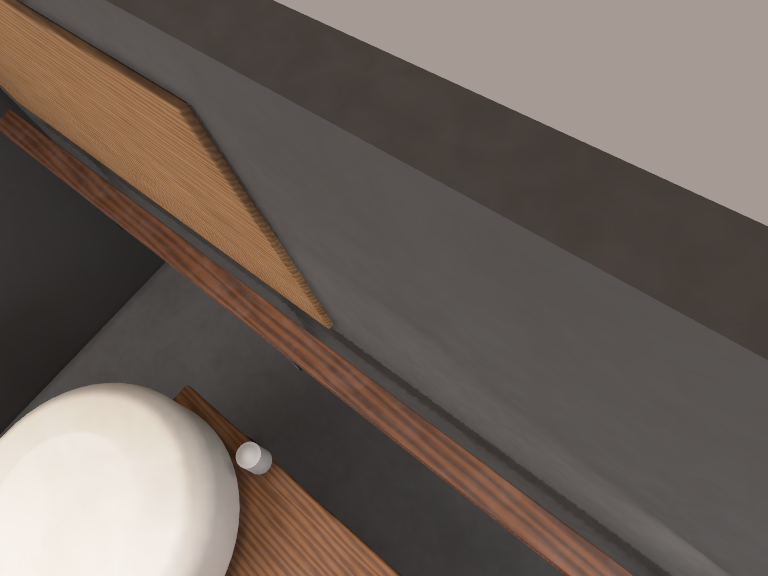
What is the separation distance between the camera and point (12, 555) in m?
1.902

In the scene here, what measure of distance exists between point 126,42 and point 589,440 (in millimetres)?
845

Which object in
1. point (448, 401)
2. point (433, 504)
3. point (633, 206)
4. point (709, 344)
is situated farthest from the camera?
point (433, 504)

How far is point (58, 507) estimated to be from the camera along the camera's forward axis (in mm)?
1942

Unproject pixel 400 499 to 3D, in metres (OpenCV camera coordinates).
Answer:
(0.072, 0.927, 2.781)

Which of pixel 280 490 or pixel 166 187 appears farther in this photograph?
pixel 280 490

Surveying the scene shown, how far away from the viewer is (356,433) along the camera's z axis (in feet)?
9.677

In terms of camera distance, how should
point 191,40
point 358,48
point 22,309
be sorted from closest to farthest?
1. point 358,48
2. point 191,40
3. point 22,309

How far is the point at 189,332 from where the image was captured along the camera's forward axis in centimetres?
336.5

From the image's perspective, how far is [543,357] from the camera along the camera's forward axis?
2.463 feet

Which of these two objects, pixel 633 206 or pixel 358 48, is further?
pixel 358 48

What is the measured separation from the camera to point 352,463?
2891mm

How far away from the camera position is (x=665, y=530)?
1021 millimetres

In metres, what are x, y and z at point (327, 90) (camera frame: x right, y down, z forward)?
(-0.057, -0.199, 0.640)

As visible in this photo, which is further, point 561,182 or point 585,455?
point 585,455

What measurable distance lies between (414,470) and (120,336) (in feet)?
5.796

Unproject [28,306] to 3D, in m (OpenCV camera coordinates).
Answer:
(-1.703, 0.089, 3.038)

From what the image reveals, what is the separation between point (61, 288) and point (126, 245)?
1.248 ft

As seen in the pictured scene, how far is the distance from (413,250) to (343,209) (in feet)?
0.381

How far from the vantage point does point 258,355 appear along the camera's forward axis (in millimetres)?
3226

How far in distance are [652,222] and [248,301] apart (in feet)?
4.370

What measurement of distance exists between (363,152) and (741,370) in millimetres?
379

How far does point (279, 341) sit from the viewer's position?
1.632 metres
